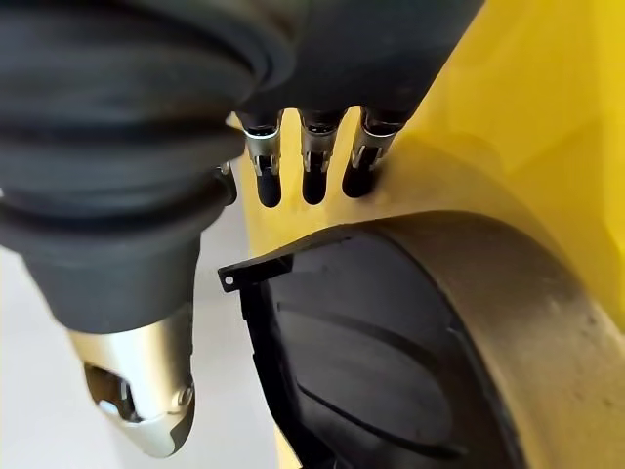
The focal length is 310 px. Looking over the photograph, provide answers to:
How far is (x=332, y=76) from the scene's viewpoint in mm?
77

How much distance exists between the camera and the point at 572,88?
0.084m

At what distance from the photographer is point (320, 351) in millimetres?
223

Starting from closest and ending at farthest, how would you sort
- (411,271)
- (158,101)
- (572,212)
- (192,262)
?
(158,101)
(192,262)
(572,212)
(411,271)

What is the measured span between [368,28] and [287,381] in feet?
0.878

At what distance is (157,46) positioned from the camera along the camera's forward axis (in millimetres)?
41

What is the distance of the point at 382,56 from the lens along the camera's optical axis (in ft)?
0.234

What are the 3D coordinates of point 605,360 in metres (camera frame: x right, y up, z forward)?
(0.077, -0.028, 0.076)

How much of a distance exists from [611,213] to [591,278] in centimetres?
1.9

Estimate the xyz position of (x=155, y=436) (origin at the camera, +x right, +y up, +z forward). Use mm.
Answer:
(-42, -55, 92)

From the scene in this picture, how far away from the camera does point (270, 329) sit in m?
0.279

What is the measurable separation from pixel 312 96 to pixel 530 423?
0.092 metres

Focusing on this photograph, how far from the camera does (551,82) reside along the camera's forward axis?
0.089 metres

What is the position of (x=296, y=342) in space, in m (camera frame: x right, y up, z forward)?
(-0.001, -0.075, 0.247)

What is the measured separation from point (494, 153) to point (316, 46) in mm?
77

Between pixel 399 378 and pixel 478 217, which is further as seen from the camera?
pixel 399 378

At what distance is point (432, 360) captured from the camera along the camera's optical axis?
0.147m

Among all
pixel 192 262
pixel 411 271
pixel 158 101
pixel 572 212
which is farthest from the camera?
pixel 411 271

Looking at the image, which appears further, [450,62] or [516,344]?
[450,62]

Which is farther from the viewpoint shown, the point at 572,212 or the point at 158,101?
the point at 572,212

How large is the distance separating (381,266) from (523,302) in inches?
3.04

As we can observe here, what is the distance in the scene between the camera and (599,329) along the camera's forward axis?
79mm

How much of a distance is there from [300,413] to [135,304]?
24.3 centimetres
